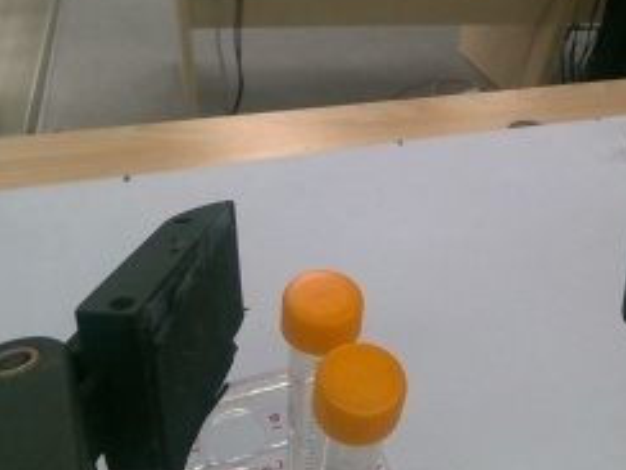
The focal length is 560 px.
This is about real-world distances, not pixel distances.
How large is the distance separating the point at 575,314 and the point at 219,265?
0.27 meters

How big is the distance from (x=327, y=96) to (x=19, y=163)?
157.9 centimetres

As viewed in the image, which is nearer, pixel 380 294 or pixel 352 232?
pixel 380 294

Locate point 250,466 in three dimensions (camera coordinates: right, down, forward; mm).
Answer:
(-24, 91, 224)

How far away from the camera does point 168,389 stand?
0.235 ft

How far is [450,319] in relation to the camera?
0.30 meters

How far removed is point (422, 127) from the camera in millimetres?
492

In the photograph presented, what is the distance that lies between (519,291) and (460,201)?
0.284 ft

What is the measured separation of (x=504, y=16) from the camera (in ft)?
5.21

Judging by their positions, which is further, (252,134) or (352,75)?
(352,75)

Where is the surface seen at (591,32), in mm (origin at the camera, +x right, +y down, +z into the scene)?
(844, -616, 1591)

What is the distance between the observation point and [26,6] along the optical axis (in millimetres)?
2417

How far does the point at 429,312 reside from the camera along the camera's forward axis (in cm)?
30.0

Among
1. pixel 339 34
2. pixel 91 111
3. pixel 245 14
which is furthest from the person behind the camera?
pixel 339 34

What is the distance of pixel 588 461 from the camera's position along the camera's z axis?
9.27 inches

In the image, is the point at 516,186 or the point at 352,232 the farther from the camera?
the point at 516,186

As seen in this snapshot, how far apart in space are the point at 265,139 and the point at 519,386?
0.29 metres

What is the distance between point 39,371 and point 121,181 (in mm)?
331

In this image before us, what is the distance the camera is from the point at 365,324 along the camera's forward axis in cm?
29.3

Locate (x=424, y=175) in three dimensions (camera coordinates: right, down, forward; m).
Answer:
(0.082, -0.043, 0.399)

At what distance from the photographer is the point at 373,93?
1.97 m

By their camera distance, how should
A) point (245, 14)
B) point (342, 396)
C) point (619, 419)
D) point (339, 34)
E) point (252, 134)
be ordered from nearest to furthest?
point (342, 396) < point (619, 419) < point (252, 134) < point (245, 14) < point (339, 34)

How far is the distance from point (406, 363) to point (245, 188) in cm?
16.7
